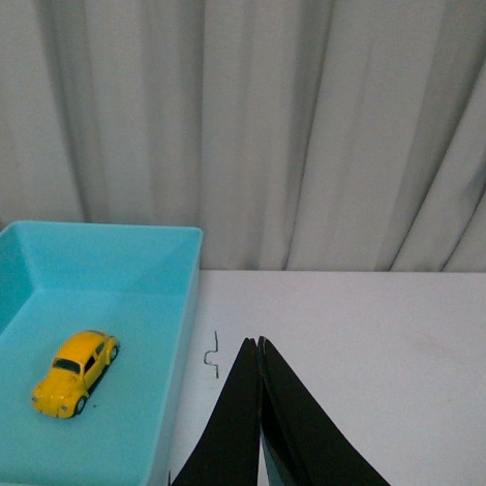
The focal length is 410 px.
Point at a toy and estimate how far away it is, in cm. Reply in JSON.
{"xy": [61, 395], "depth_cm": 37.3}
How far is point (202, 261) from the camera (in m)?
0.59
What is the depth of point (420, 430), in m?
0.39
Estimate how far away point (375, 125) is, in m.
0.46
